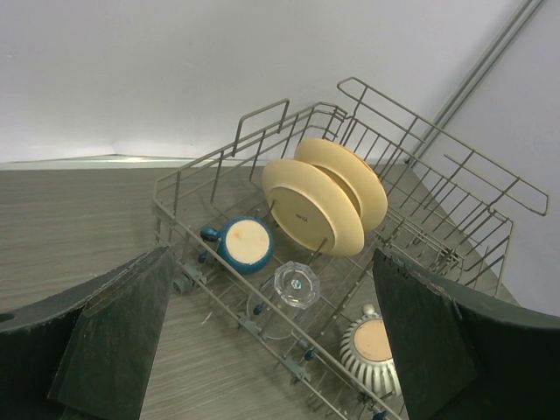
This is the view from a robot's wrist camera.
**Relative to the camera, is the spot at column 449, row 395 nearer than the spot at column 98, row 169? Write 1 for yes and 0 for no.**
1

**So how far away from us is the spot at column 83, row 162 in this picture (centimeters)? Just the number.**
63.1

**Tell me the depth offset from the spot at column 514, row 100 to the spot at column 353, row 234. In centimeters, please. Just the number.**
-28.2

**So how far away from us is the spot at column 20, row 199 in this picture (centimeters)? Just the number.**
54.3

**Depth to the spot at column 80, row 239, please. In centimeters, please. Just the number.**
53.0

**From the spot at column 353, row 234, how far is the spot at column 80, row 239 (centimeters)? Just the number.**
41.9

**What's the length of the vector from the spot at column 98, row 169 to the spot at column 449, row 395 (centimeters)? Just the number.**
67.7

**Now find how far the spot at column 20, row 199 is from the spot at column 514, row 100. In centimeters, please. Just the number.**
100.7

